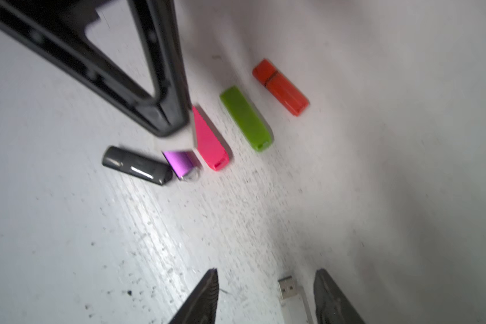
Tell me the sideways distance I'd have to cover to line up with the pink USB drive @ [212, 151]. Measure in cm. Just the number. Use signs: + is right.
-4.4
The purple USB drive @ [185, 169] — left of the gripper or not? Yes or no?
yes
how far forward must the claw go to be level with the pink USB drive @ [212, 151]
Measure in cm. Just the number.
8.5
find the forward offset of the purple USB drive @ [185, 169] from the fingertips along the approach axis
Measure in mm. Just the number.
76
